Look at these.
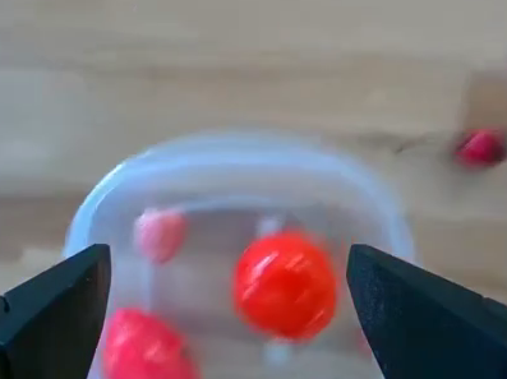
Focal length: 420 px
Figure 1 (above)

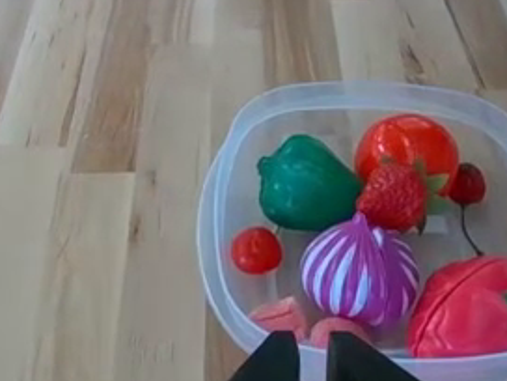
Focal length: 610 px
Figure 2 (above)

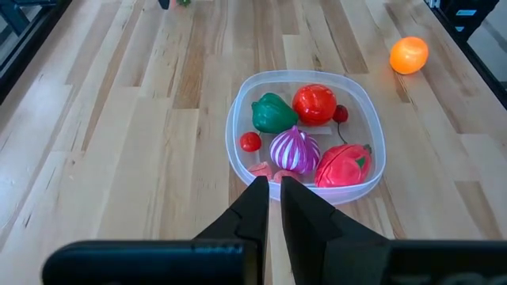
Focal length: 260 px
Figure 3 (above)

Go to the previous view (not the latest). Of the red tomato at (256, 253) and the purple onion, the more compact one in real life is the red tomato.
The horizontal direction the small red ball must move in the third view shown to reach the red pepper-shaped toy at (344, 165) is right.
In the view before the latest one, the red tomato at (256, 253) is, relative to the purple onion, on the left.
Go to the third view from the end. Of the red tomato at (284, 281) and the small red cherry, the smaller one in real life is the small red cherry.
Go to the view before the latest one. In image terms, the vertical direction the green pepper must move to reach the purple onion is down.
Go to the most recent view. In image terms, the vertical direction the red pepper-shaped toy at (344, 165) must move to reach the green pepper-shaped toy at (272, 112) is up.
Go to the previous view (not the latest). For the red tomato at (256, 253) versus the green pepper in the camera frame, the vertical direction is down.
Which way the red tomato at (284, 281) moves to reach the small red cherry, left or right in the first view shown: right.
